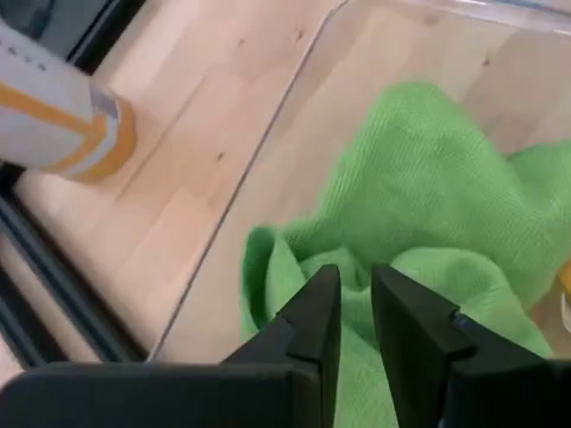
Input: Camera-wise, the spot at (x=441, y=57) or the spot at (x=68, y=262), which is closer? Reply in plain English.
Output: Pretty sure it's the spot at (x=441, y=57).
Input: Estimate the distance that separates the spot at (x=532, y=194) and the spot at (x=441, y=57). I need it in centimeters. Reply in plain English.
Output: I'd say 14.0 cm.
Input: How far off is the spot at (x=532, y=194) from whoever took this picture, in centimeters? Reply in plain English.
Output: The spot at (x=532, y=194) sits about 17.6 cm away.
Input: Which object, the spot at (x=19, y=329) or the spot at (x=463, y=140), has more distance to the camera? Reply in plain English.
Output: The spot at (x=19, y=329) lies farther out.
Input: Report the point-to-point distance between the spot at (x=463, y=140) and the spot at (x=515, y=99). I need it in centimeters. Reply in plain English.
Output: About 10.6 cm, straight-line.
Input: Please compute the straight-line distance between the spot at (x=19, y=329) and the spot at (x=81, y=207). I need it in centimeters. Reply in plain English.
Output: About 10.9 cm, straight-line.
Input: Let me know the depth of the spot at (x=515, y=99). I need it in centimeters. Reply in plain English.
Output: Depth: 24.6 cm.
